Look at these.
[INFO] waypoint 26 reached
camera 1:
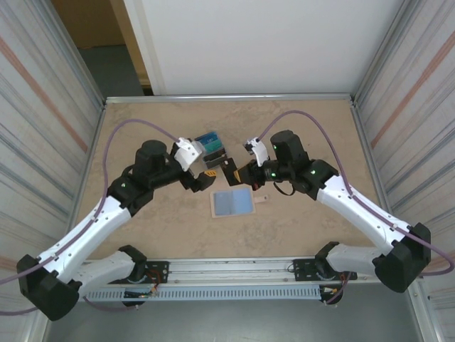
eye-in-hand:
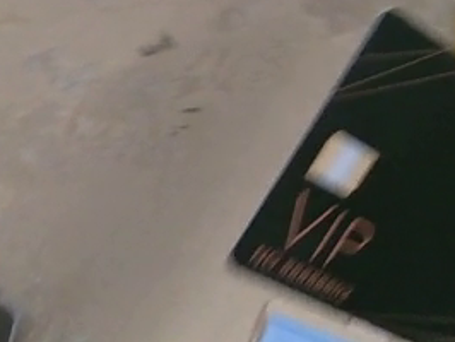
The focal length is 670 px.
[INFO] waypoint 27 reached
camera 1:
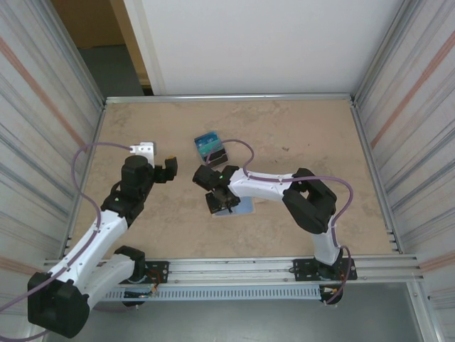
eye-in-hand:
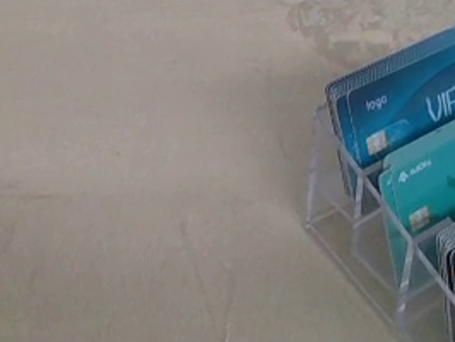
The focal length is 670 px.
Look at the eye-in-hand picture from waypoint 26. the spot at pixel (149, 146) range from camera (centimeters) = 46.0
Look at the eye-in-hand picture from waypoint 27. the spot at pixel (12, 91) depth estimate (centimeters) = 35.7
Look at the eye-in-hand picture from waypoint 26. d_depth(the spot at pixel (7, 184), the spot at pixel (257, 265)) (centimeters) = 31.1
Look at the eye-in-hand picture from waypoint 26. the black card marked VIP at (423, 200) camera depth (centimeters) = 13.6
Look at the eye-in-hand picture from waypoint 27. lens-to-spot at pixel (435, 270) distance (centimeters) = 28.6
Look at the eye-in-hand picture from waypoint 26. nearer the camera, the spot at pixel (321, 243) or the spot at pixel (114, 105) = spot at pixel (321, 243)
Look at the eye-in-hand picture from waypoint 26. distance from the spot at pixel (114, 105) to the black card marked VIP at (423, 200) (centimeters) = 37.2
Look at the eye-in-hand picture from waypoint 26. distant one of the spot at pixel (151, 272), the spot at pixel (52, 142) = spot at pixel (52, 142)
